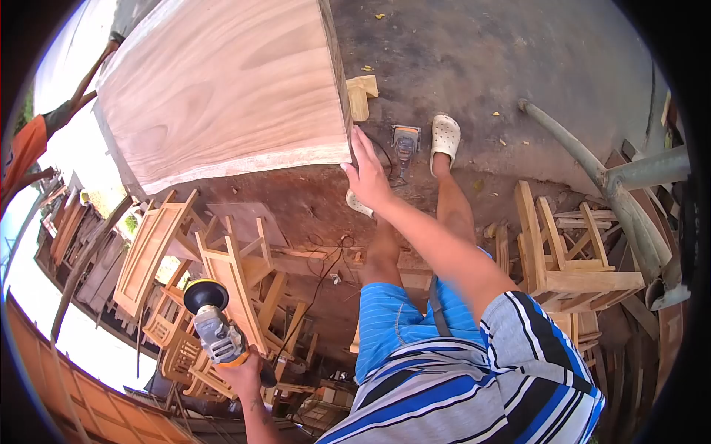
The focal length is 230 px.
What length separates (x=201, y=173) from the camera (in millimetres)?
547

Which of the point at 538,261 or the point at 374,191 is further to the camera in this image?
the point at 538,261

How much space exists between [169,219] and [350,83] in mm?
1701

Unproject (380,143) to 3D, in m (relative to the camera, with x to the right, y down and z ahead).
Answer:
(0.126, -0.360, 0.884)

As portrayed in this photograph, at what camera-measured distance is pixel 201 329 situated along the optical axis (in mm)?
259

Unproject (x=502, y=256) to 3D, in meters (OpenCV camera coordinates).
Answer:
(0.842, 0.138, 1.049)

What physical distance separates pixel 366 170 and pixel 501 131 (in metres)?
0.698

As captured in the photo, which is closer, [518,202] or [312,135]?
[312,135]

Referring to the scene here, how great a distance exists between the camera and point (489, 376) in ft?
0.539

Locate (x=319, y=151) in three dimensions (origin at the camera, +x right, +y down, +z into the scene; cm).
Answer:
(-5.8, -15.3, 42.0)

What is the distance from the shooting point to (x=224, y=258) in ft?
4.689

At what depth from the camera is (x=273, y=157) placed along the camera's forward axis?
453mm

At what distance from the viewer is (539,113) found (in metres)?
0.439

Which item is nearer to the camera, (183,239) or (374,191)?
(374,191)

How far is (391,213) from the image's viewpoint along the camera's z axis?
38.2 cm

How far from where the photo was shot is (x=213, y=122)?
0.412 meters

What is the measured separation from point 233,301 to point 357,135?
1.707m

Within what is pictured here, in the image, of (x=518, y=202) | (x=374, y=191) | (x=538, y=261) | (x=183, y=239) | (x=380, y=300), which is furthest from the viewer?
(x=183, y=239)

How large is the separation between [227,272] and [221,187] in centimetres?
63.1

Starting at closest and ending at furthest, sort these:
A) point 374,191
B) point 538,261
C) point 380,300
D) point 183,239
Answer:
point 374,191 < point 380,300 < point 538,261 < point 183,239

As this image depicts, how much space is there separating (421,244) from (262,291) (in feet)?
7.058

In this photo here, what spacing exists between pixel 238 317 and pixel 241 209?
2.899 feet

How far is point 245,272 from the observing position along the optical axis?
1579 millimetres
